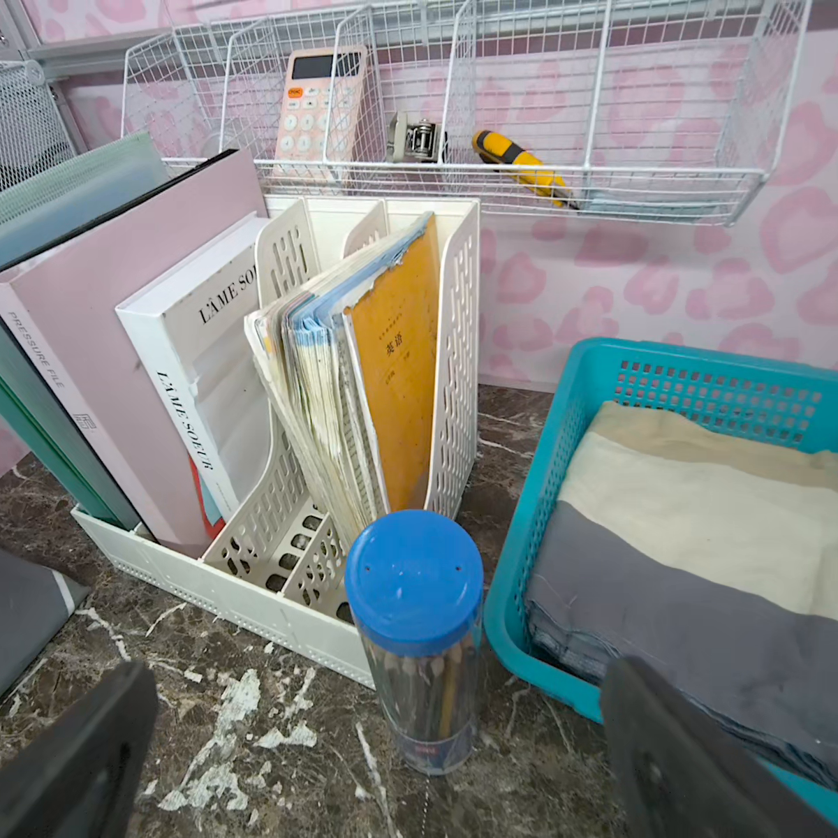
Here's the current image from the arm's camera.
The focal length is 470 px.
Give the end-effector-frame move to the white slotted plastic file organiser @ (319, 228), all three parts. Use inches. 2.1 inches to the left / 1.6 inches up / 15.9 inches forward
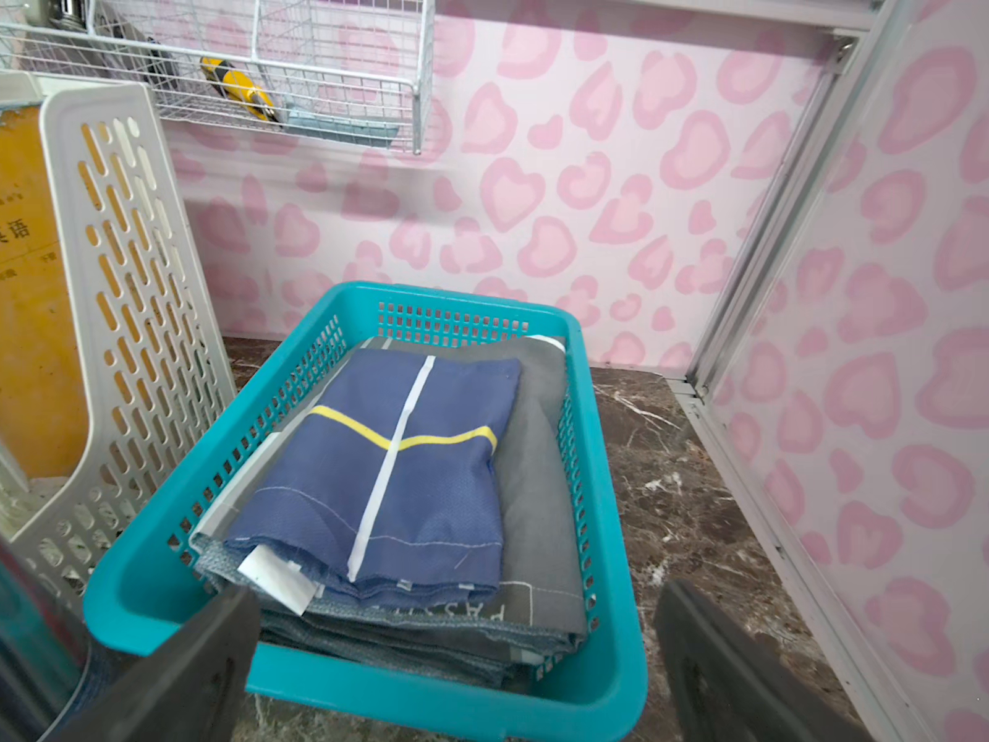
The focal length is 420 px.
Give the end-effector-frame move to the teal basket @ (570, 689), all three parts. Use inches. 2.4 inches to the right / 5.7 inches down / 2.4 inches forward
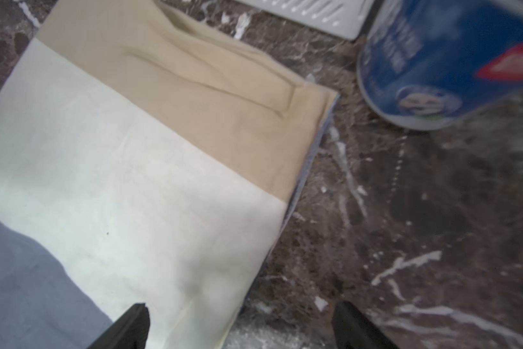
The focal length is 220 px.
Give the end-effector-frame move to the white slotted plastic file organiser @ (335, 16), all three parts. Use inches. 2.1 inches to the right / 4.6 inches up / 3.4 inches forward
